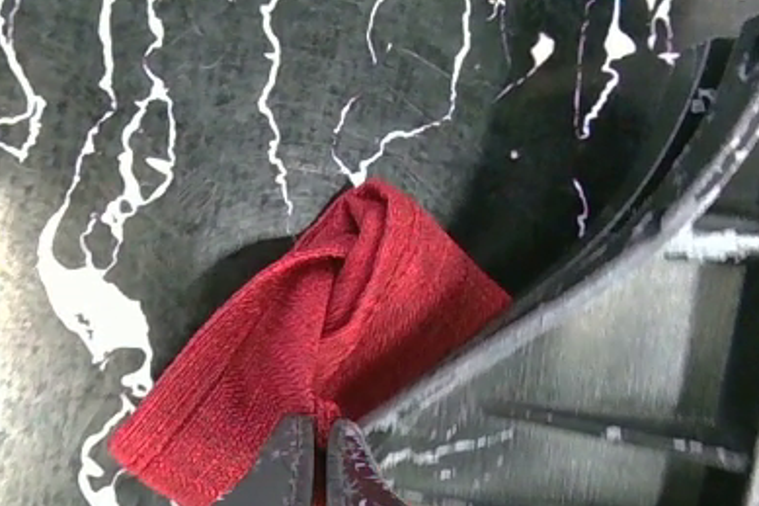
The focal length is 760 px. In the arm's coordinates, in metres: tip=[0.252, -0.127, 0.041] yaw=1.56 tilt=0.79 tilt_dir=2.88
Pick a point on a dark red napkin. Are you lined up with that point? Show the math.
Dark red napkin: pixel (375, 297)
Going straight down, the gripper lands at: (326, 444)
Offset right in the picture ≈ 0.014 m
Offset up in the picture ≈ 0.028 m
Picture right, in the arm's axes = (cos(yaw), sin(yaw)) = (cos(1.56), sin(1.56)) = (0.011, 1.000)
Picture up, in the arm's axes = (-sin(yaw), cos(yaw)) = (-1.000, 0.011)
Move = offset right × picture right + offset up × picture up = 0.014 × (0.011, 1.000) + 0.028 × (-1.000, 0.011) = (-0.028, 0.014) m
Goal = tip + move = (0.252, -0.127) + (-0.028, 0.014) = (0.224, -0.113) m
Distance to move = √((-0.028)² + 0.014²) = 0.031 m
Lined up (within 0.02 m)? 0.031 ≥ 0.02, so no
